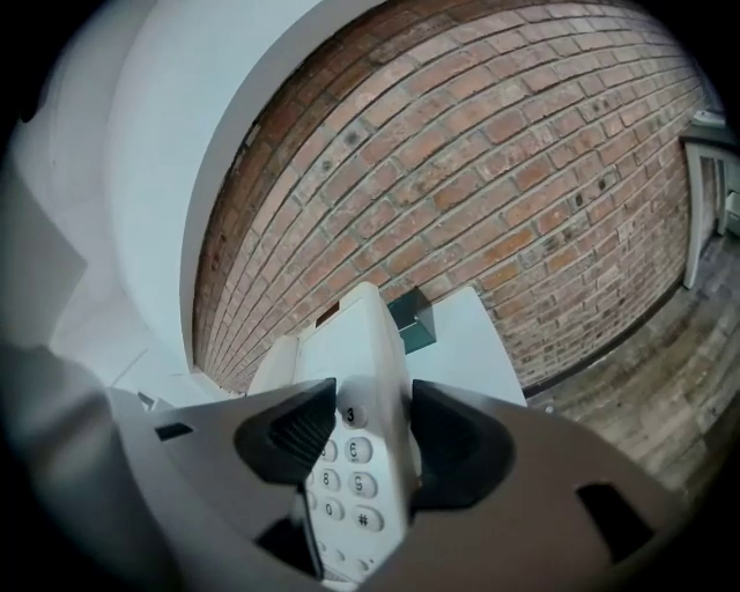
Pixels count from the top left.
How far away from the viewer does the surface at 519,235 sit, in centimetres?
33.4 cm

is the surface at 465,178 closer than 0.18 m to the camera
no

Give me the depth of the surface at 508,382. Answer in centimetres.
20.1 cm

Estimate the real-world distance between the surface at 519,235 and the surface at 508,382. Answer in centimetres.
34.1 cm

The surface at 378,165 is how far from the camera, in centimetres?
33.5 cm

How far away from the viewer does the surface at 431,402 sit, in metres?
0.071 m

